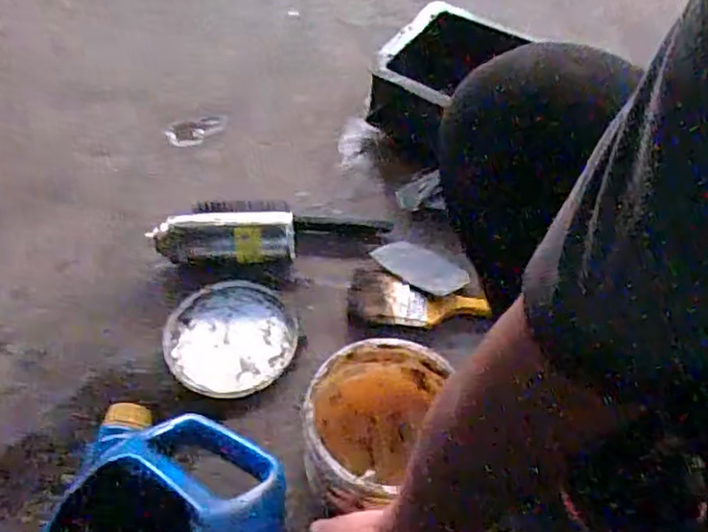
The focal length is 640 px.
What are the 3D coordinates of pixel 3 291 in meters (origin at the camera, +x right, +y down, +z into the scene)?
(-0.437, 0.032, 0.797)

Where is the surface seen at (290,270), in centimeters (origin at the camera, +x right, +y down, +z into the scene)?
(-8.2, 0.6, 82.1)

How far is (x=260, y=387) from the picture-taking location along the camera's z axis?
737 mm

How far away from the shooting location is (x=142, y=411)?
2.054 feet

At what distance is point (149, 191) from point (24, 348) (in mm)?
311

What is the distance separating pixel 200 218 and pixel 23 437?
1.040 feet

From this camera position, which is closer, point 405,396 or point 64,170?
point 405,396

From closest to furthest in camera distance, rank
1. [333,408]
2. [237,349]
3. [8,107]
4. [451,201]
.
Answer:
1. [333,408]
2. [237,349]
3. [451,201]
4. [8,107]

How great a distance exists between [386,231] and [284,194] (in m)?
0.21

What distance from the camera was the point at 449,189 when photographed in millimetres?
883

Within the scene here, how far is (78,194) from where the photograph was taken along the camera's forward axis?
0.96 metres

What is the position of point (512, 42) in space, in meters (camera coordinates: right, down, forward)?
(0.219, -0.308, 0.885)

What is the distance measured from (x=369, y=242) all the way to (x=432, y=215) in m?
0.10

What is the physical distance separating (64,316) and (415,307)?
1.416 feet

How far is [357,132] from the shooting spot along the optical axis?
981 mm

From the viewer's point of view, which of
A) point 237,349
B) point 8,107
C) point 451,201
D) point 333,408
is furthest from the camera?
point 8,107

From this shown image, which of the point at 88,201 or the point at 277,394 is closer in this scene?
the point at 277,394

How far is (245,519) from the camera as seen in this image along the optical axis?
56.0cm

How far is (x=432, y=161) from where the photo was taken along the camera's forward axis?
0.98 meters

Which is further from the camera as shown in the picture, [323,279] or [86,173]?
[86,173]

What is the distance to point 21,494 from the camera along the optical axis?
2.116ft

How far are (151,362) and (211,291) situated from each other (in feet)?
0.38

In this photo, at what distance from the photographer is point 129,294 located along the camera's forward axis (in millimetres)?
818
